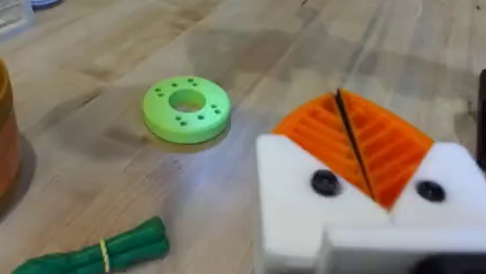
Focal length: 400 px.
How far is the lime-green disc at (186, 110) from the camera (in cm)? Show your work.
Physical span ≈ 8.5 cm
Edges: (143, 110), (229, 110)
Span in the image = 229 − 143 = 86 px
Distance from the camera = focal length × physical span / span in the image = 400 × 8.5 / 86 = 39.5 cm
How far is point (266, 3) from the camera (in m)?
0.644
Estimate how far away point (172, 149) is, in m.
0.377
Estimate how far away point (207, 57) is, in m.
0.506
